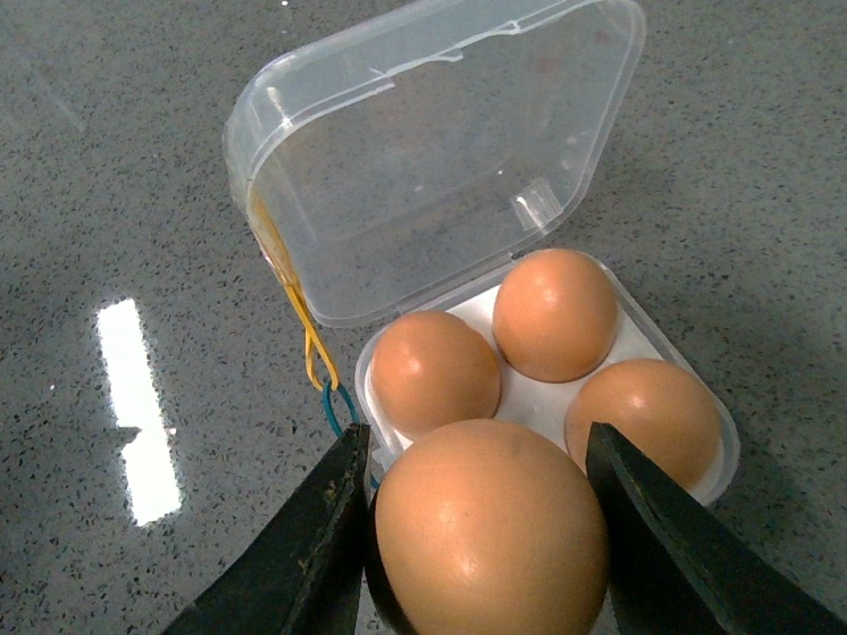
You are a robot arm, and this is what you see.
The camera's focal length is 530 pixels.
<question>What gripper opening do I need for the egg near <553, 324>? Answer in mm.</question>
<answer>41 millimeters.</answer>
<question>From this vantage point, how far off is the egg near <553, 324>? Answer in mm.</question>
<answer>166 millimeters.</answer>
